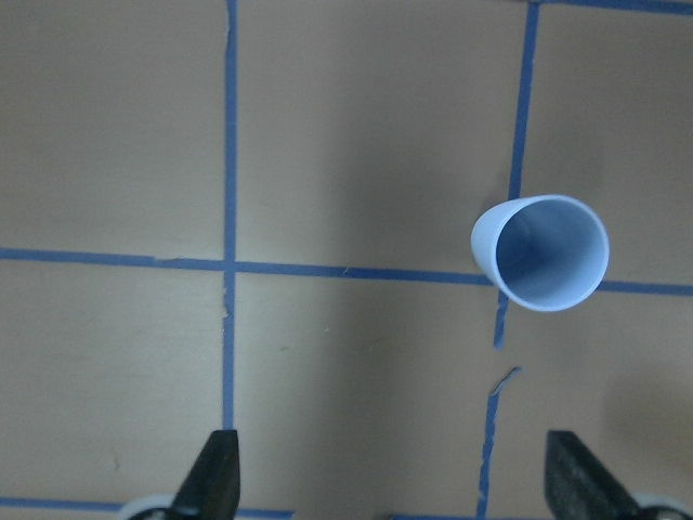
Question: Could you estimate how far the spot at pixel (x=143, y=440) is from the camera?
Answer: Depth: 18.1 inches.

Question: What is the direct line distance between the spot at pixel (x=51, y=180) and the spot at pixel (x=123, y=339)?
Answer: Somewhere around 5.8 inches.

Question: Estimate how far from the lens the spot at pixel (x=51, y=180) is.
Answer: Roughly 16.6 inches.

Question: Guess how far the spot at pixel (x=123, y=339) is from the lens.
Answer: It's about 17.5 inches away.

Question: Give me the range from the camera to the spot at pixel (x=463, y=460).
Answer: The spot at pixel (x=463, y=460) sits about 18.4 inches away.

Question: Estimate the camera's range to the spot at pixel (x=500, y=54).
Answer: Roughly 16.2 inches.

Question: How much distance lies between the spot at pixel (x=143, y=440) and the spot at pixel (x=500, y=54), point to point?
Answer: 18.1 inches or so.

